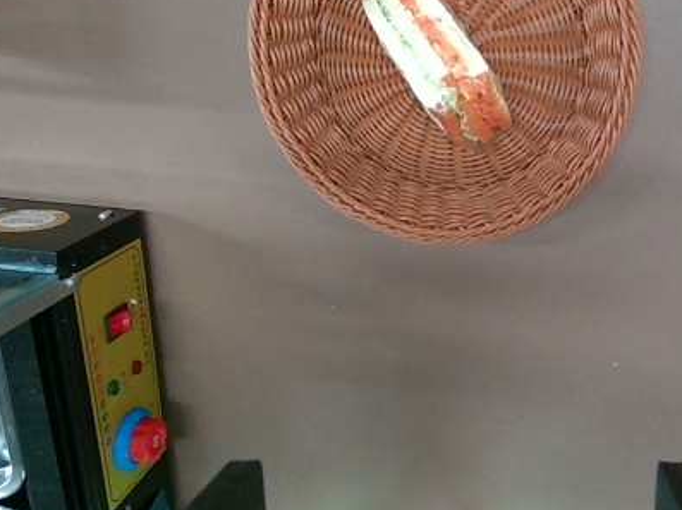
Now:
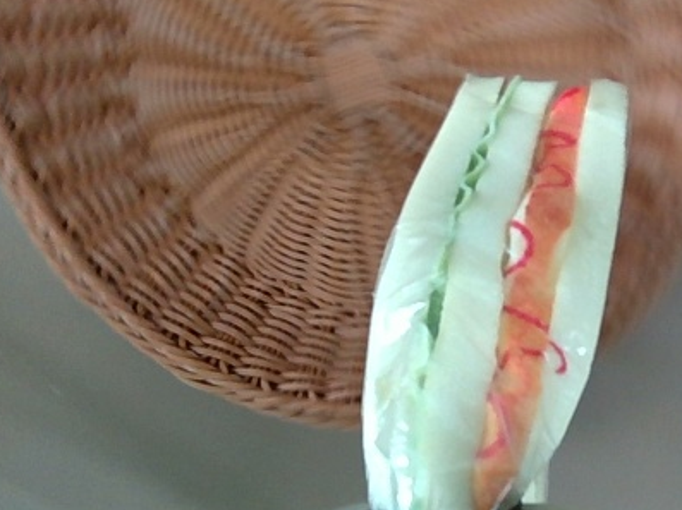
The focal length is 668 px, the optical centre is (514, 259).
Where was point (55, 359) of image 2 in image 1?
[329, 287]
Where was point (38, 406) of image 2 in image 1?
[326, 321]
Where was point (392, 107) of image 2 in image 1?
hidden
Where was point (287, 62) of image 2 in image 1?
hidden
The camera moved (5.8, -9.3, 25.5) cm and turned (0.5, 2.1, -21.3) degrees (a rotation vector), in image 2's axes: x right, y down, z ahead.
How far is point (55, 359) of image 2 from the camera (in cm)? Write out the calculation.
Match in image 1: (329, 287)
Lens distortion: small
With the camera's turn undone = (329, 287) rotated by (-0.5, -2.1, 21.3) degrees = (304, 219)
Parallax in x = 304 - 55 = 249 px
Pixels from centre = 304 - 514 = -210 px
Depth = (focal length · move right - pixels from centre · move ahead) / parallax = (668 · 5.8 - (-210) · 25.5) / 249 = (3874.4 - (-5355)) / 249 = 9229.4 / 249 = 37.1 cm
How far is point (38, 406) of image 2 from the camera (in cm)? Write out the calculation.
Match in image 1: (326, 321)
Lens distortion: small
With the camera's turn undone = (326, 321) rotated by (-0.5, -2.1, 21.3) degrees = (289, 250)
Parallax in x = 289 - 38 = 251 px
Pixels from centre = 289 - 514 = -225 px
Depth = (focal length · move right - pixels from centre · move ahead) / parallax = (668 · 5.8 - (-225) · 25.5) / 251 = (3874.4 - (-5737.5)) / 251 = 9611.9 / 251 = 38.3 cm
